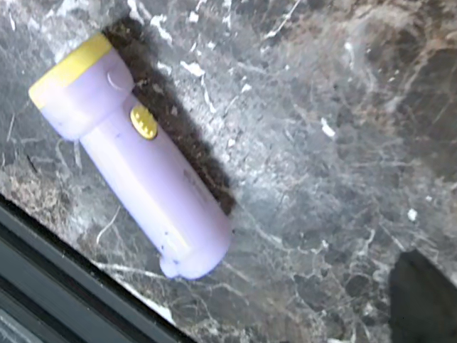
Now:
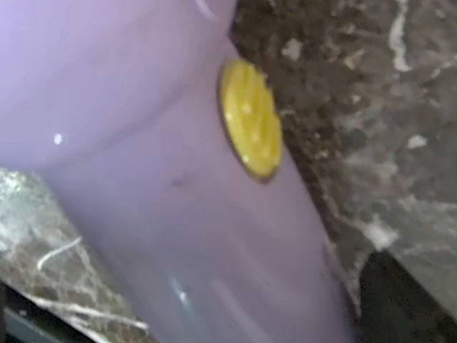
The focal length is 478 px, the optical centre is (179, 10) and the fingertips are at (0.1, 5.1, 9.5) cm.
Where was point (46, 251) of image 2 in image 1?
[99, 230]
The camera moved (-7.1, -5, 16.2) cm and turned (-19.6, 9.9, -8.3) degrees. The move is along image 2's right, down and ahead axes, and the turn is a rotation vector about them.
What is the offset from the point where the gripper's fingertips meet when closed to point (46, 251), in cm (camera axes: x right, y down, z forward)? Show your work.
In image 1: (99, 230)
Lens distortion: small
Without the rotation = (99, 230) rotated by (19.6, -9.9, 8.3) degrees = (3, 40)
Parallax in y = 40 − 251 = -211 px
Pixels from centre = 40 − 10 = 30 px
Depth = (focal length × move down − pixels from centre × move ahead) / parallax = (478 × (-5) − 30 × 16.2) / (-211) = (-2390 − 486) / (-211) = -2876 / (-211) = 13.6 cm
Right of the camera ≈ -3.8 cm
Down from the camera ≈ 6.4 cm
From the fingertips = (right, down, depth) − fingertips = (-3.8, 6.4, 13.6) − (0.1, 5.1, 9.5) = (-3.9, 1.3, 4.1) cm
If I closed now, would that point be between the fingertips? no
